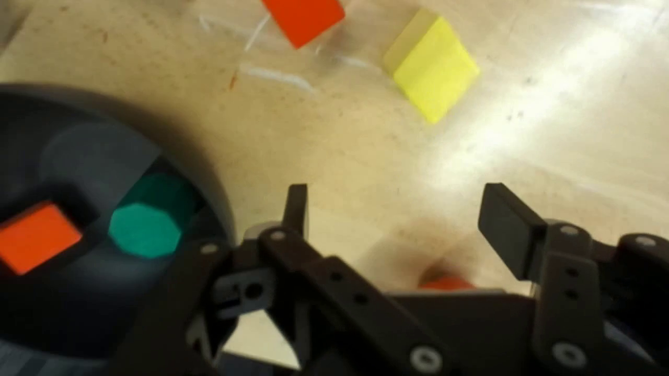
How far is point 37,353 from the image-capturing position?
0.233 metres

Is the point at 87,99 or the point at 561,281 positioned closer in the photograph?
the point at 561,281

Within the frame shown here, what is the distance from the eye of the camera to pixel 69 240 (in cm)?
23.8

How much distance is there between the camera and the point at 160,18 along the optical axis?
197 mm

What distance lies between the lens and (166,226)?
21.2cm

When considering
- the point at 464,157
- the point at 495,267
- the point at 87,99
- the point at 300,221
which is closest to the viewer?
the point at 300,221

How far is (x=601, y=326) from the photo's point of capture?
2.93 inches

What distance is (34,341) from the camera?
9.19 inches

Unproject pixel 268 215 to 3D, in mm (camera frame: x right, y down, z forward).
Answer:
(-46, 17, 259)

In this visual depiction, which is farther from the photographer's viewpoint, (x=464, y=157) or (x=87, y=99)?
(x=464, y=157)

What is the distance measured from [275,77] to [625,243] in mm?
174

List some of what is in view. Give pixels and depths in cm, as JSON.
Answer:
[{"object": "red block", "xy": [38, 237], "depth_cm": 22.8}, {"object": "green block", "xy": [149, 226], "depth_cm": 21.1}]

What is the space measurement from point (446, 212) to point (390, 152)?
6.1 centimetres

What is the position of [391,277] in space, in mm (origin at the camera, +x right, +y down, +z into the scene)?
(42, 66, 290)

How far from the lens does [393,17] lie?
199mm

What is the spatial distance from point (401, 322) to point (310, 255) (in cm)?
3.7

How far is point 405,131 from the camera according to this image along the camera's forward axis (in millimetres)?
231

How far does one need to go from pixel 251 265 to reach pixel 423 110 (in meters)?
0.116
